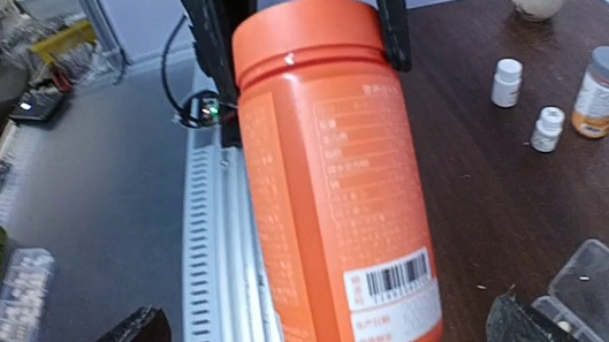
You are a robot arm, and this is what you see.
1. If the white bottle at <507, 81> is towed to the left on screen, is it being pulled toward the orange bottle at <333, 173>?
Yes.
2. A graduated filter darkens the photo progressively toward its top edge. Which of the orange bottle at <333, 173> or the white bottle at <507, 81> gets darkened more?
The white bottle.
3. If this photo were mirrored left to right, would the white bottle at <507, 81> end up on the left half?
Yes.
